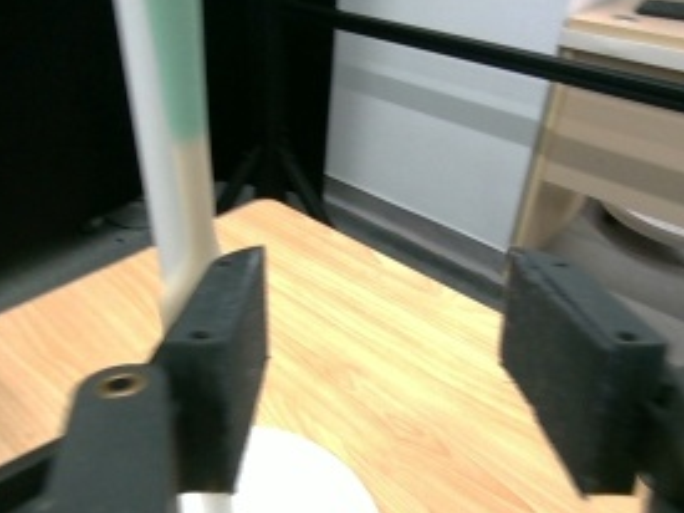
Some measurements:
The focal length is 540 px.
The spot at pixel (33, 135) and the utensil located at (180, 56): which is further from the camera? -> the spot at pixel (33, 135)
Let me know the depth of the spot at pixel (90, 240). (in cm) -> 168.2cm
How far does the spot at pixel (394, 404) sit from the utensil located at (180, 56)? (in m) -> 0.378m
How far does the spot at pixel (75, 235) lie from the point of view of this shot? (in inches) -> 67.1in
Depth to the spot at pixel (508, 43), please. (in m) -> 1.393m
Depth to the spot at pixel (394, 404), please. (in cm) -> 46.9cm
